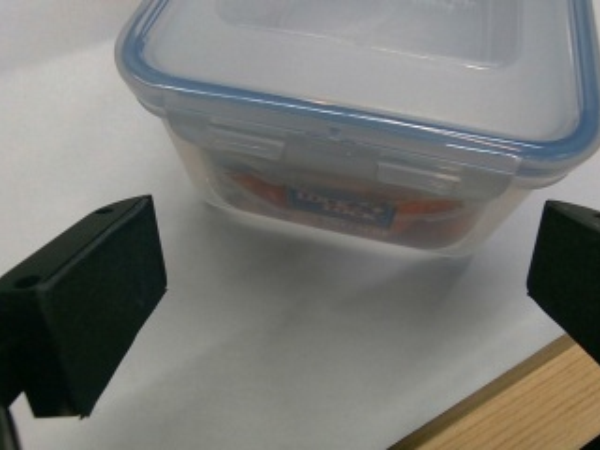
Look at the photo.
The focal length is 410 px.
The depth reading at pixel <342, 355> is 0.132 m.
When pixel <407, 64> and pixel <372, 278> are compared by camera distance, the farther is pixel <407, 64>.
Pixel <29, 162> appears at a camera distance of 0.174 m.
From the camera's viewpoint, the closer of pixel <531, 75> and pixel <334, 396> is pixel <334, 396>.
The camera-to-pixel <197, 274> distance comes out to 0.147 m.
